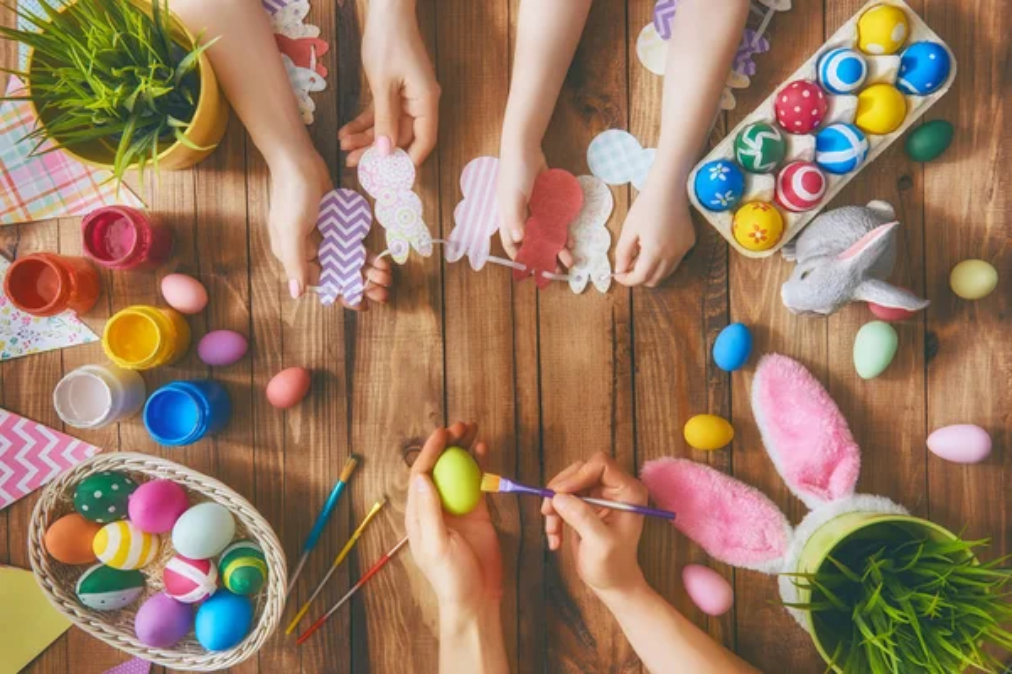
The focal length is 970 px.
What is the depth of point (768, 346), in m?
0.83
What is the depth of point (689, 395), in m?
0.83
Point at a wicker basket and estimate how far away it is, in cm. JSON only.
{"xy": [123, 617], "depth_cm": 81.5}
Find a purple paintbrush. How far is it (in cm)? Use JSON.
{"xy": [547, 494], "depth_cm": 77.2}
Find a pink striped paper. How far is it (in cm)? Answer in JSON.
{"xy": [476, 213], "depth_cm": 82.9}
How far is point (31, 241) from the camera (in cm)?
84.7
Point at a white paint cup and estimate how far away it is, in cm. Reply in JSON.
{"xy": [98, 396], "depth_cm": 80.8}
